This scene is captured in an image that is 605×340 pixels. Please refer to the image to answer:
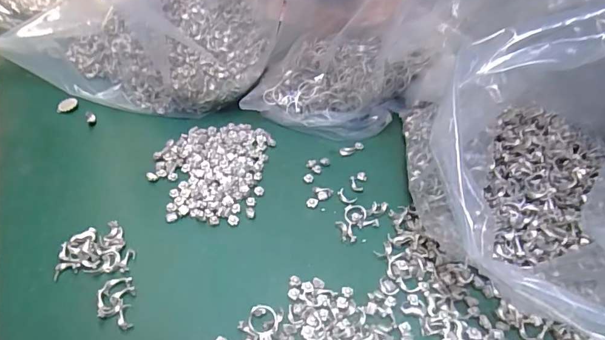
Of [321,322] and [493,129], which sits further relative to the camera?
[493,129]

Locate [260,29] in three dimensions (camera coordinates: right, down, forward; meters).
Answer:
(-0.052, -0.172, 0.537)

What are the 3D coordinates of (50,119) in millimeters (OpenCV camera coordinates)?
(-275, -55, 470)

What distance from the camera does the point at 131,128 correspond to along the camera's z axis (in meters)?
0.471

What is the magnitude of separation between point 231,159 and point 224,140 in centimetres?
2.9

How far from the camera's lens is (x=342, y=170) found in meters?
0.455

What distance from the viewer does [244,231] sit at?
0.394 metres

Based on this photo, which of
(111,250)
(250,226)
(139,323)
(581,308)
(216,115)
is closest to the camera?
(581,308)

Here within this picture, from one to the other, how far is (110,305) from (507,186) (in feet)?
1.110

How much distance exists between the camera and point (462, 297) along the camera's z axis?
364mm

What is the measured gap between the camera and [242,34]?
52.7 centimetres

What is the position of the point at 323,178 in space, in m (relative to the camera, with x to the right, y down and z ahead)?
(0.021, 0.008, 0.444)

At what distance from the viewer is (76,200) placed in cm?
40.1

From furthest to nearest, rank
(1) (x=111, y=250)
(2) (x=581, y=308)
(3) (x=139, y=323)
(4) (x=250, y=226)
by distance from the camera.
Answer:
(4) (x=250, y=226)
(1) (x=111, y=250)
(3) (x=139, y=323)
(2) (x=581, y=308)

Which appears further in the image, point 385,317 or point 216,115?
point 216,115

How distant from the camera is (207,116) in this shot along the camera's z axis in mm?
497

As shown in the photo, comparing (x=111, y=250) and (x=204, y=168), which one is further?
(x=204, y=168)

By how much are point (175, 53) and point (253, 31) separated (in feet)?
0.337

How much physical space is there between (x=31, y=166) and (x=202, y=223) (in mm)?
185

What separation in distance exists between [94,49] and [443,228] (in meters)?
0.459

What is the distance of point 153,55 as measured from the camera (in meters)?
0.506

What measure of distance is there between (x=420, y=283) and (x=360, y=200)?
9.6 cm

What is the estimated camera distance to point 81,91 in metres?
0.493
